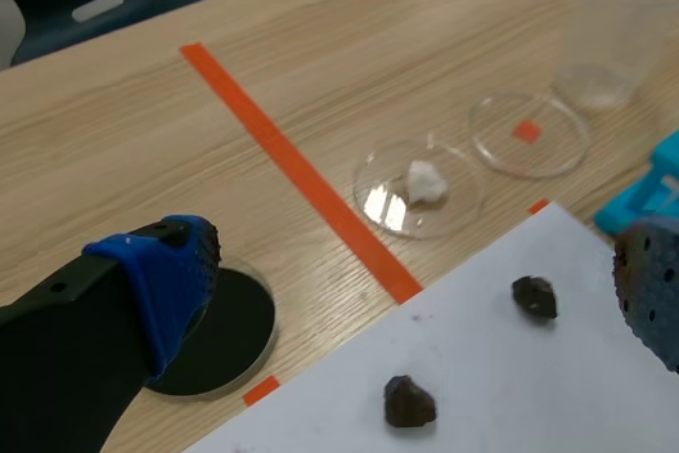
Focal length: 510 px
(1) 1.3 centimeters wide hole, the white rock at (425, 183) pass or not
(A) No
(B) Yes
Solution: A
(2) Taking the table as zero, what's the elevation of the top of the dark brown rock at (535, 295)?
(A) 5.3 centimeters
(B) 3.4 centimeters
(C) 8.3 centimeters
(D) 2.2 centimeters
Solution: D
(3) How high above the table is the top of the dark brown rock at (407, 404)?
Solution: 2.1 centimeters
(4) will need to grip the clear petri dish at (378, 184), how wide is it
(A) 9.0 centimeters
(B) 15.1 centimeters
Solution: A
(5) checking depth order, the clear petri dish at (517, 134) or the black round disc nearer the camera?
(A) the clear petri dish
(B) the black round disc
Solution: B
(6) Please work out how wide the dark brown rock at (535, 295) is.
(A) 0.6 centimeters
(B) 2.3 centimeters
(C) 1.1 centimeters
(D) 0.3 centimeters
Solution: B
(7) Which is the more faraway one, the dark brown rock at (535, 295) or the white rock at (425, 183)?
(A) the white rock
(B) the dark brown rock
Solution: A
